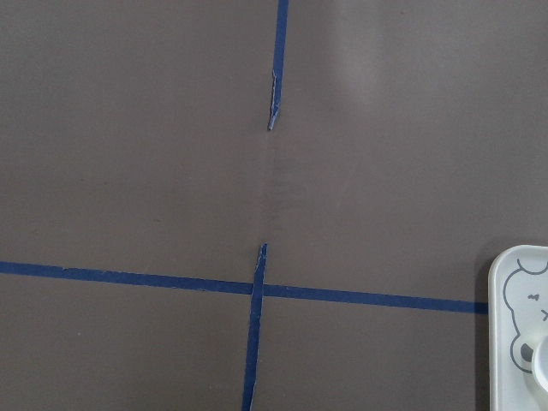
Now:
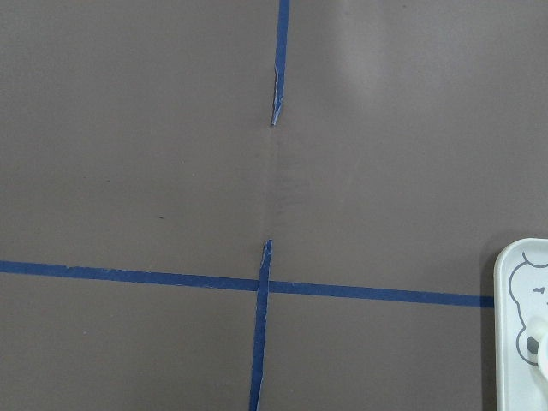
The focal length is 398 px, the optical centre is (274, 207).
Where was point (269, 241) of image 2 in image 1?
[264, 245]
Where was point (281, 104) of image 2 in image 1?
[278, 109]
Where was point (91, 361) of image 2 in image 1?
[85, 363]
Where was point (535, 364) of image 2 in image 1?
[529, 372]
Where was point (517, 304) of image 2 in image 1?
[511, 311]
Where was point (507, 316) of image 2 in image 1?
[501, 323]
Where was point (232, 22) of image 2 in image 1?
[231, 27]
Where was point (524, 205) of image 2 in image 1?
[519, 212]
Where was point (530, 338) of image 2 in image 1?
[524, 345]
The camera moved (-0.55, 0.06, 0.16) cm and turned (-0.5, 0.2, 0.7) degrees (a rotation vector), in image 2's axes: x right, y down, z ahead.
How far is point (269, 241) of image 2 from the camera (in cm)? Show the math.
Match in image 1: (264, 245)
Lens distortion: small
Without the rotation = (264, 245) rotated by (0.5, -0.2, -0.7) degrees = (263, 242)
Shift in x = 263 - 269 = -6 px, too small to triangulate
Depth ≈ 35.3 cm
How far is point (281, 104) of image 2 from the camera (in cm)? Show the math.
Match in image 1: (278, 109)
Lens distortion: small
Without the rotation = (278, 109) rotated by (0.5, -0.2, -0.7) degrees = (275, 105)
Shift in x = 275 - 281 = -6 px, too small to triangulate
Depth ≈ 37.4 cm
